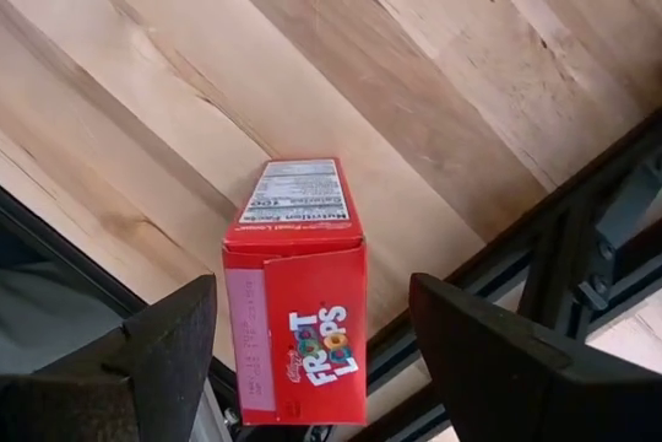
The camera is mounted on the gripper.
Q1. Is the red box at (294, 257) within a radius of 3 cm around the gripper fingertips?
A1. Yes

